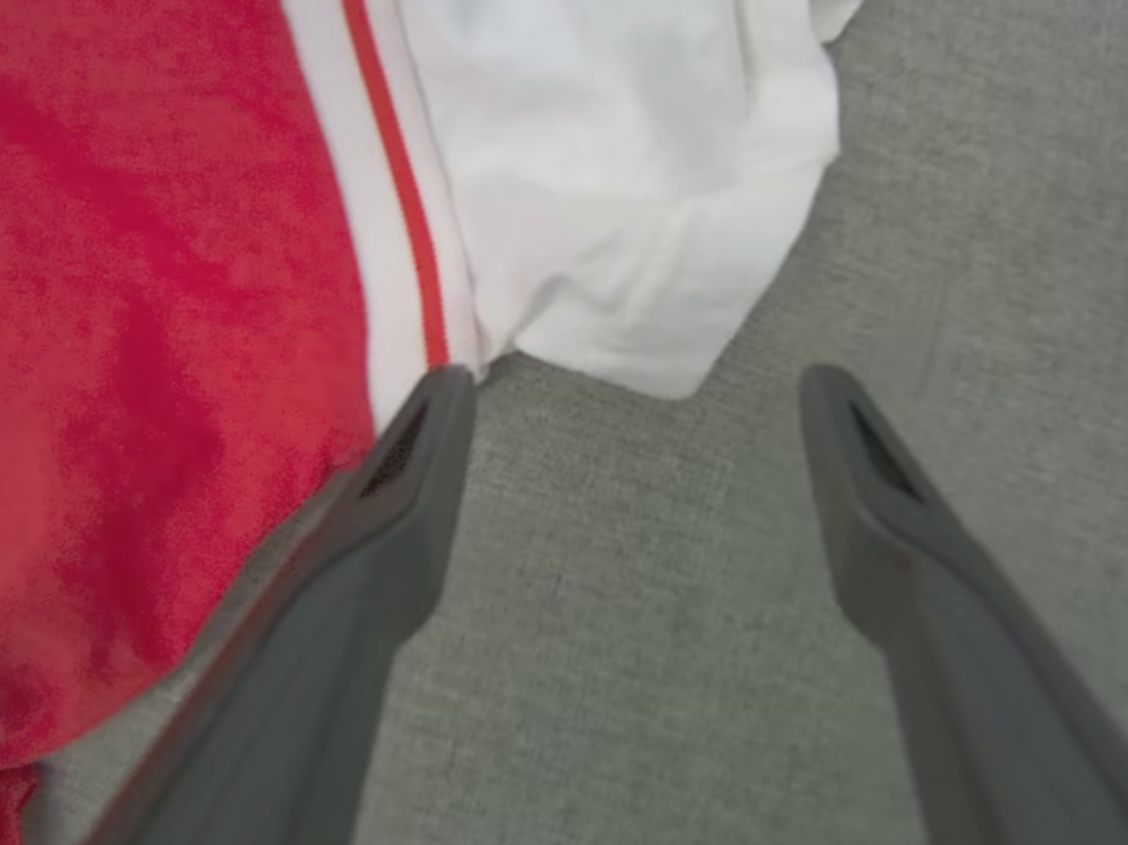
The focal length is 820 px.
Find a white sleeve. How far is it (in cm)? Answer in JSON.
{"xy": [594, 81], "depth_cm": 12.5}
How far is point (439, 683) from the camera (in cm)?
14.0
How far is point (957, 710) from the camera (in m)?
0.068
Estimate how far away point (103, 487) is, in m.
0.130
